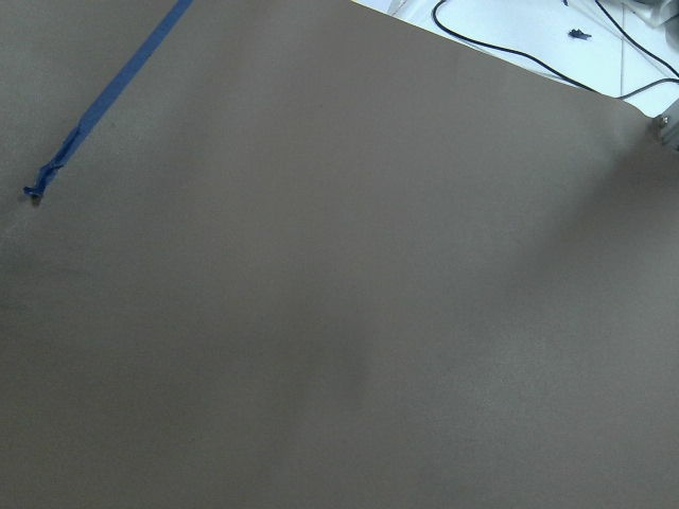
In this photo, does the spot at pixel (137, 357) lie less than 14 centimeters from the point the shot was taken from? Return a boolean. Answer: false
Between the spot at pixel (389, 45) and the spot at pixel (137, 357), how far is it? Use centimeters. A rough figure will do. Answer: 29 centimeters
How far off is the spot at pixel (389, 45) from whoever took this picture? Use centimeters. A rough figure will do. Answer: 38 centimeters
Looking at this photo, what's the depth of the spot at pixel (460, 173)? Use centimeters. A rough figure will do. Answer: 33 centimeters
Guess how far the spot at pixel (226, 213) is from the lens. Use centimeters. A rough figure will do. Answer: 28 centimeters
